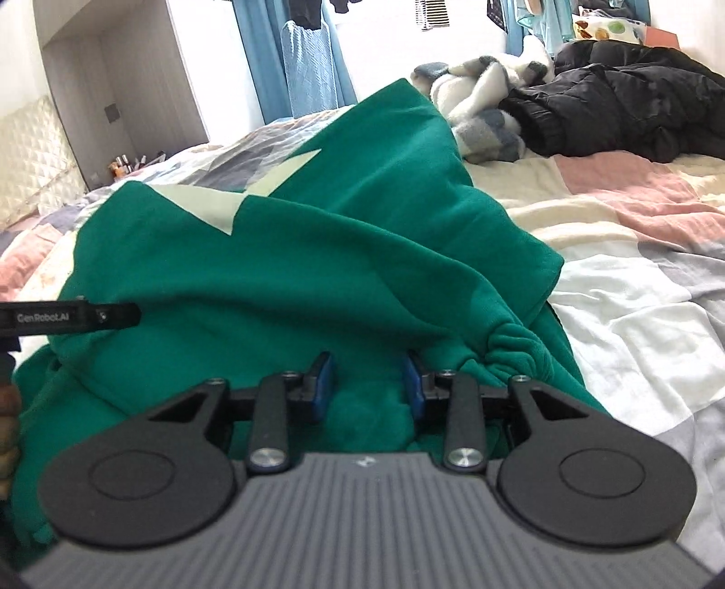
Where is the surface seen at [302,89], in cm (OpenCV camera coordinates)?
(-30.8, -88.2, 133.3)

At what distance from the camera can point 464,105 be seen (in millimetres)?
367

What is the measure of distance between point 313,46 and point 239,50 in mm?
739

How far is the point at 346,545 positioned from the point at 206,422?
0.044m

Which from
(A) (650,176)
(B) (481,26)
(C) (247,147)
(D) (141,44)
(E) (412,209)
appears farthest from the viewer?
(B) (481,26)

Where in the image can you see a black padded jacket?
(635,104)

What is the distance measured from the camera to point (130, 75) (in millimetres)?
1065

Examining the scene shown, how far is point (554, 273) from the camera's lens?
0.500 feet

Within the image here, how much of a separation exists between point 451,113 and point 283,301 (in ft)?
1.163

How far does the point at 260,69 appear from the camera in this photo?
1769mm

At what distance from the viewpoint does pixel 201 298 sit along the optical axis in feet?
0.492

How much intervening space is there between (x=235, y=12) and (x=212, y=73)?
2.224 ft

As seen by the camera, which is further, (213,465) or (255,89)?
(255,89)

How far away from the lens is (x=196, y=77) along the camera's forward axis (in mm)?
1197

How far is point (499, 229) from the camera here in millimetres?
164

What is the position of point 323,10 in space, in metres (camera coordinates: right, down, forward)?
(-0.206, -1.227, 1.138)

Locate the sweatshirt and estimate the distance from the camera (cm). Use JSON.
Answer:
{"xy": [295, 272], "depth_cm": 14.9}

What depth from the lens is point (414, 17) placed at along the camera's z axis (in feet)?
5.336

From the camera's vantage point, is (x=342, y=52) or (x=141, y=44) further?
(x=342, y=52)
